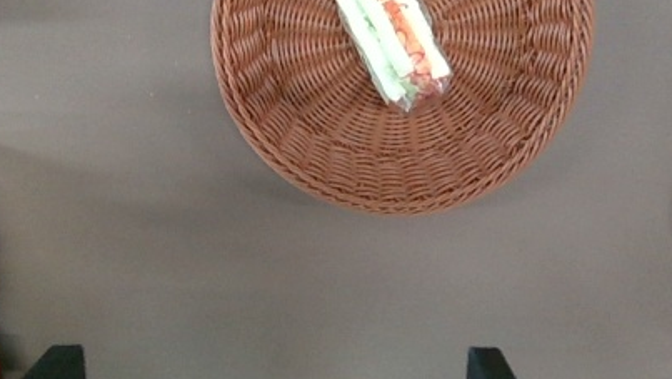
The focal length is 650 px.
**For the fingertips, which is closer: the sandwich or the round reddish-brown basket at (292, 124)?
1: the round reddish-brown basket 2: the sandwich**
2: the sandwich

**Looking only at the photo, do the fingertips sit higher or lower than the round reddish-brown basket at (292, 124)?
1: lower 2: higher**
1: lower

